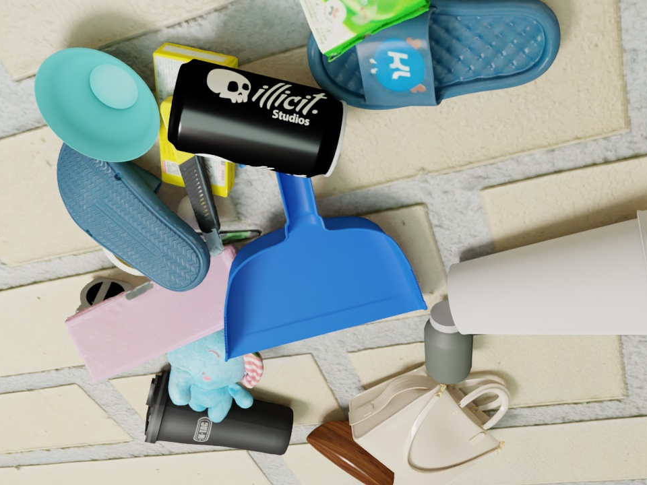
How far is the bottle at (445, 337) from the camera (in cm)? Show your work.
Opposite edges: (446, 299), (448, 384)
Actual size across the line of sight ≈ 10.7 cm
Size in pixels = sqrt((448 - 446)^2 + (384 - 299)^2) = 85 px
Focal length ≈ 620 px
Depth = focal length * actual size / size in pixels = 620 * 10.7 / 85 = 78.0 cm
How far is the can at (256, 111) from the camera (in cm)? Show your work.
Opposite edges: (172, 100), (342, 137)
Actual size across the line of sight ≈ 15.4 cm
Size in pixels = sqrt((342 - 172)^2 + (137 - 100)^2) = 174 px
Depth = focal length * actual size / size in pixels = 620 * 15.4 / 174 = 54.9 cm
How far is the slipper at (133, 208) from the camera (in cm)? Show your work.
Opposite edges: (57, 161), (209, 266)
Actual size across the line of sight ≈ 20.2 cm
Size in pixels = sqrt((209 - 57)^2 + (266 - 161)^2) = 185 px
Depth = focal length * actual size / size in pixels = 620 * 20.2 / 185 = 67.7 cm
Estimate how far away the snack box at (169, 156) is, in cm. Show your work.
Opposite edges: (187, 46), (184, 186)
Actual size across the line of sight ≈ 14.2 cm
Size in pixels = sqrt((187 - 184)^2 + (186 - 46)^2) = 140 px
Depth = focal length * actual size / size in pixels = 620 * 14.2 / 140 = 62.9 cm
